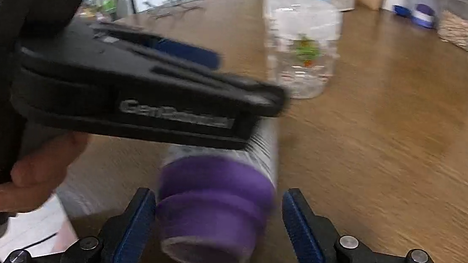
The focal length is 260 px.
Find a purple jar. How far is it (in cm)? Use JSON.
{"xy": [217, 196], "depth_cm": 10.8}
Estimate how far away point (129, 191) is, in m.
0.180
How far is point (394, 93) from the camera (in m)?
0.250
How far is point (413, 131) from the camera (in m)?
0.202
